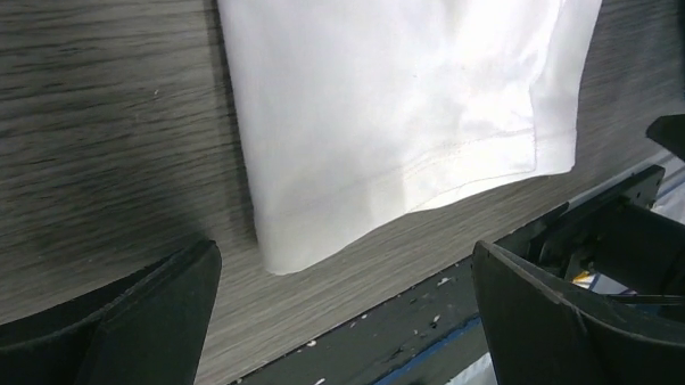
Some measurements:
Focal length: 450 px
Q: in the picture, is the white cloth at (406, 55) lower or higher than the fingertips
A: Higher
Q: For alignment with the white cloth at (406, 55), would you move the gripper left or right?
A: Right
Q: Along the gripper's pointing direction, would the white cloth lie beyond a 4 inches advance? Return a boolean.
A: False
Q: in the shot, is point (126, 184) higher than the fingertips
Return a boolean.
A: True
